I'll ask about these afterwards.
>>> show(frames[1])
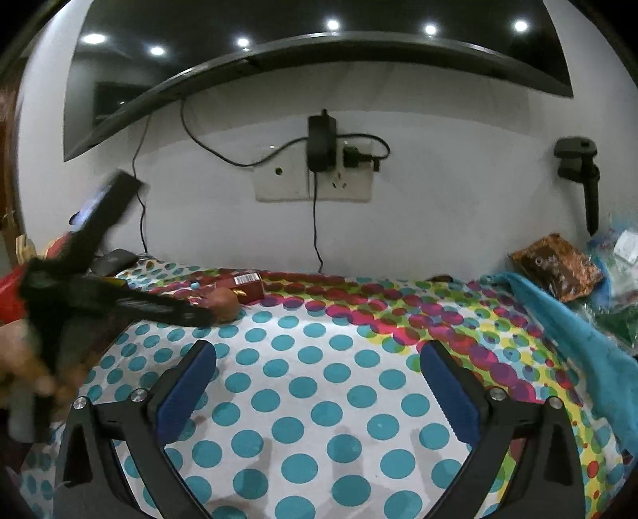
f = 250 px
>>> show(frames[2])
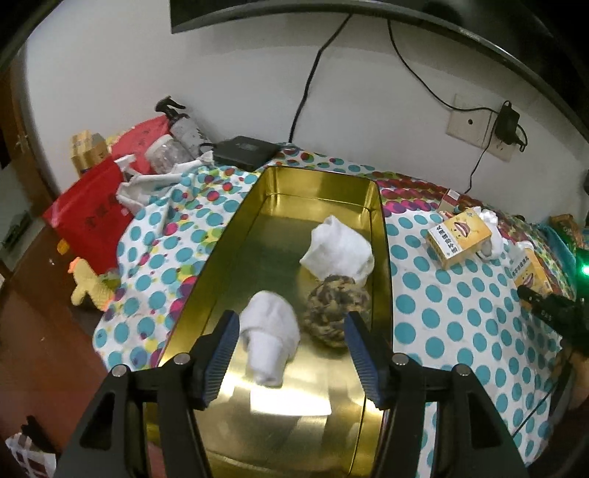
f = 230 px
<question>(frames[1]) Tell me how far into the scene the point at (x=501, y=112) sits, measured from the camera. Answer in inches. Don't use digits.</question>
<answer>Nine inches.</answer>
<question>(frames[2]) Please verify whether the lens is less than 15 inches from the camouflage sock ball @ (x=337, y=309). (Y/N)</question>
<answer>Y.</answer>
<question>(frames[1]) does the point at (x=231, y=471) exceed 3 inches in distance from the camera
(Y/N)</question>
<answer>Y.</answer>
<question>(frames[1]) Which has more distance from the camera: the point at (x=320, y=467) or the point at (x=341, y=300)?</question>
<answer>The point at (x=341, y=300).</answer>
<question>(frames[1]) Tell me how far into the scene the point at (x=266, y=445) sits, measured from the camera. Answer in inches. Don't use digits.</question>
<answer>Six inches.</answer>
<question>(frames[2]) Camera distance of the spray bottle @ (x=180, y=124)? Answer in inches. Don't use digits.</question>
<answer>Sixteen inches.</answer>
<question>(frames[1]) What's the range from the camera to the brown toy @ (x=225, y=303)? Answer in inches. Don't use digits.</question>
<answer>Ten inches.</answer>
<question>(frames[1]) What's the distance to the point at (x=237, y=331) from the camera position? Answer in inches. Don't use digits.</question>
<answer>Ten inches.</answer>
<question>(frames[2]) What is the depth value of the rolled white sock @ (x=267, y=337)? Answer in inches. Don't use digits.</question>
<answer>Six inches.</answer>
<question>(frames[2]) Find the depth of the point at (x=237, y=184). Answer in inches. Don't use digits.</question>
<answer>Fourteen inches.</answer>
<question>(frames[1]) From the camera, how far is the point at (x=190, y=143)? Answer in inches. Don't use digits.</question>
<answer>Thirteen inches.</answer>
